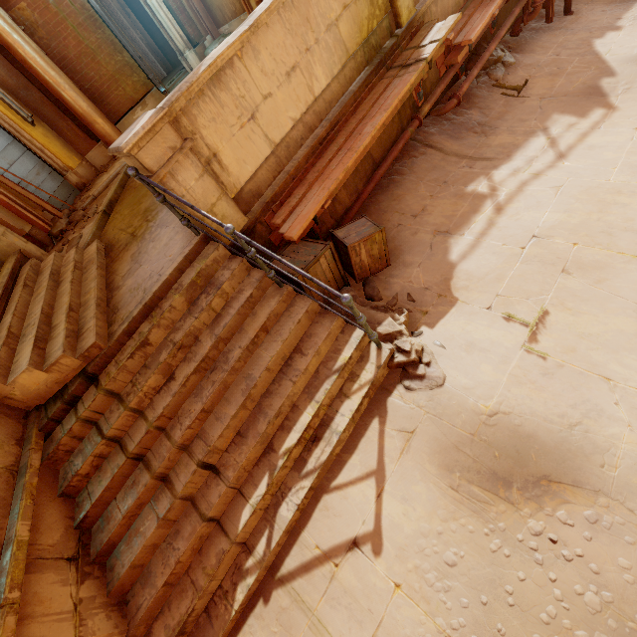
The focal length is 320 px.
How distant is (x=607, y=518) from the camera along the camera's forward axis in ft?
7.88

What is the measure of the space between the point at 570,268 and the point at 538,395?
1.77 meters

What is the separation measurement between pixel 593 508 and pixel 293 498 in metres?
2.50

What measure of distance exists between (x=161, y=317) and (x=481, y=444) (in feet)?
11.8

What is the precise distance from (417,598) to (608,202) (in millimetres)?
5074

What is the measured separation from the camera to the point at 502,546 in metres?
2.48

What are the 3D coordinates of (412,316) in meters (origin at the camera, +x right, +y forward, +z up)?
(1.18, 4.01, 0.03)

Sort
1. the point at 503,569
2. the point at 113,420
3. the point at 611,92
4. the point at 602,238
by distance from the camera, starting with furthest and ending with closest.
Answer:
the point at 611,92, the point at 602,238, the point at 113,420, the point at 503,569

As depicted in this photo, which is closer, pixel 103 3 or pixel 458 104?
pixel 458 104

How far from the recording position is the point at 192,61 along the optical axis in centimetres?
990

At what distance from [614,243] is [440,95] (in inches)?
186

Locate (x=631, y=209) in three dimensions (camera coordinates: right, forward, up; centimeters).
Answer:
(394, 401, 137)

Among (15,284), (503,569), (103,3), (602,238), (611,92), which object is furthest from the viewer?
(103,3)

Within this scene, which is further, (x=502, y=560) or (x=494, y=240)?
(x=494, y=240)

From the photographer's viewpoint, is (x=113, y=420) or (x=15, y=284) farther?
(x=15, y=284)

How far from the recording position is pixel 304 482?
10.5ft

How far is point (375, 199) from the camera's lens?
5578mm

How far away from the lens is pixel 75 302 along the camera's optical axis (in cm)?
427

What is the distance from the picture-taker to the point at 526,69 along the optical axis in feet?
22.4

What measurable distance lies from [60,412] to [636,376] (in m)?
5.79

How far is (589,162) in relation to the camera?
4.79 meters

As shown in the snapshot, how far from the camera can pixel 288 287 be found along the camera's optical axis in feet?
12.4

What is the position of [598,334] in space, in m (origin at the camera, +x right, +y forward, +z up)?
(2.87, 3.26, -0.17)
